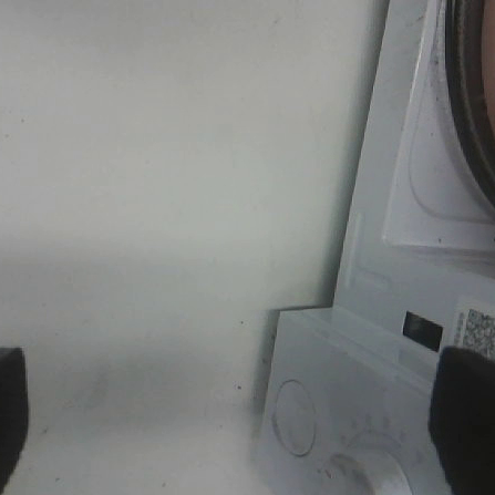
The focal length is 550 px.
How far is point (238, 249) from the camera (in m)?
0.302
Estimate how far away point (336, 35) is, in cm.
30.0
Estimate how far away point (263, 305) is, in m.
0.316
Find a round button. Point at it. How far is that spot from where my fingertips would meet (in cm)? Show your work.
Where the fingertips would meet: pixel (233, 388), depth: about 12.0 cm
Round button: pixel (295, 415), depth: about 28.1 cm
Ahead = object depth - fingertip depth = 28.1 - 12.0 = 16.1 cm
Right of the fingertips: about 3.2 cm
Down from the fingertips: about 5.5 cm
Straight-line distance = sqrt(ahead^2 + right^2 + down^2) = sqrt(16.1^2 + 3.2^2 + 5.5^2) = 17.3 cm
